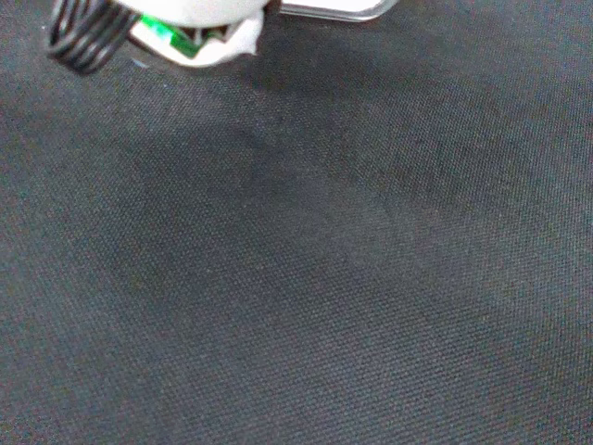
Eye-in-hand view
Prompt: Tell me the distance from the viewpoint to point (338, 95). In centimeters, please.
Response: 14.0 centimeters.

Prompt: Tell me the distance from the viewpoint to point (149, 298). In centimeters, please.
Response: 10.6 centimeters.

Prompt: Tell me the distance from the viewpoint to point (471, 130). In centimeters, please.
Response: 14.0 centimeters.

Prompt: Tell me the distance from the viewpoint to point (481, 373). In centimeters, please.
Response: 10.7 centimeters.

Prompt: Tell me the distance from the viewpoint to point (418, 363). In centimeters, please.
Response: 10.6 centimeters.

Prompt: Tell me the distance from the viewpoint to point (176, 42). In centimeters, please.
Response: 13.5 centimeters.

